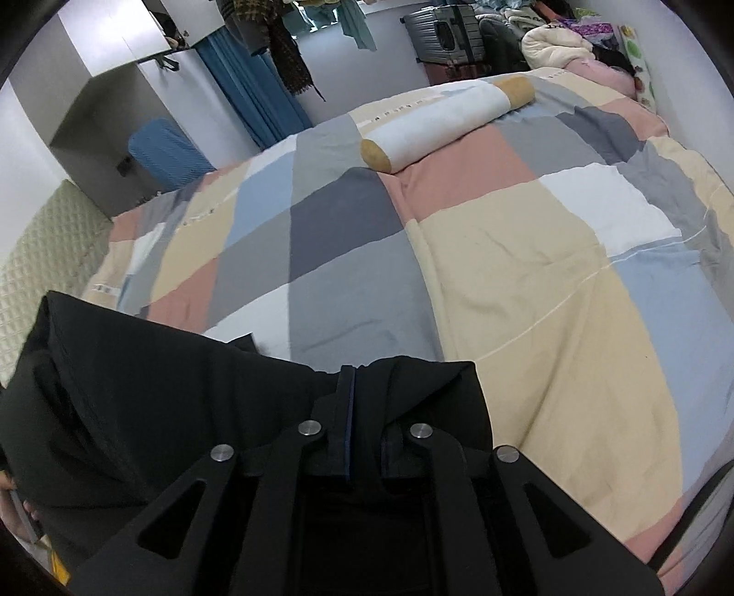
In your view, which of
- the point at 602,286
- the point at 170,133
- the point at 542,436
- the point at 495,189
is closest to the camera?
the point at 542,436

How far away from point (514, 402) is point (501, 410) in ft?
0.04

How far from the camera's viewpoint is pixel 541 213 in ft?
0.90

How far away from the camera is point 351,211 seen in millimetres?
384

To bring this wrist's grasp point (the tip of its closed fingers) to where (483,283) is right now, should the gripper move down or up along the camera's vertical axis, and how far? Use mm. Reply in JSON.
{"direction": "up", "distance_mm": 55}

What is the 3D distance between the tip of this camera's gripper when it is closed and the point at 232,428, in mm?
81

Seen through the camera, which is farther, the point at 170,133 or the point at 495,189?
the point at 170,133

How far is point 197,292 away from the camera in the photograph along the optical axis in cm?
46.0

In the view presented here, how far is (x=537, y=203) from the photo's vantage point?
28.4 cm

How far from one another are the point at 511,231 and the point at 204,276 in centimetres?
51.0

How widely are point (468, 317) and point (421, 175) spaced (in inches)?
9.43

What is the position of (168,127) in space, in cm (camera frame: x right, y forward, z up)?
(-91.3, 89.8, 82.5)

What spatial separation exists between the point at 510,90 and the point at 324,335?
1.870 ft

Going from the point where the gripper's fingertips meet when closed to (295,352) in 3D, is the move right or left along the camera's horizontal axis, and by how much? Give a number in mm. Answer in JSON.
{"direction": "left", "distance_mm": 74}

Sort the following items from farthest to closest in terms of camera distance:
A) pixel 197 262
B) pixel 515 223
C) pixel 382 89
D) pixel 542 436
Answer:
pixel 382 89 > pixel 197 262 > pixel 515 223 > pixel 542 436

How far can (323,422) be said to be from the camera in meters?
0.08

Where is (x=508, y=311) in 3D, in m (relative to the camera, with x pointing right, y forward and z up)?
(0.131, 0.229, -0.008)

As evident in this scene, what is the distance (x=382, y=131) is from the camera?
0.37 metres

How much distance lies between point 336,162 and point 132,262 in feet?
2.52

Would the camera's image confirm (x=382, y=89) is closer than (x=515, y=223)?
No

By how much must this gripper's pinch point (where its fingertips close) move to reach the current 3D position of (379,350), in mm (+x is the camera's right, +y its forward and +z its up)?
(14, 127, -7)

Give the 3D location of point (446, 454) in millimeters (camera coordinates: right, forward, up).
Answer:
(23, 67, -41)

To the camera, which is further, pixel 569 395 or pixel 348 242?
pixel 348 242

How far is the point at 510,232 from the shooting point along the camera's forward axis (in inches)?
10.85

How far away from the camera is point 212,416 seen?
0.13 metres

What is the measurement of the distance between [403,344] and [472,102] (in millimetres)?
439

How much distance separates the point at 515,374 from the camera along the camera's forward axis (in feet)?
0.65
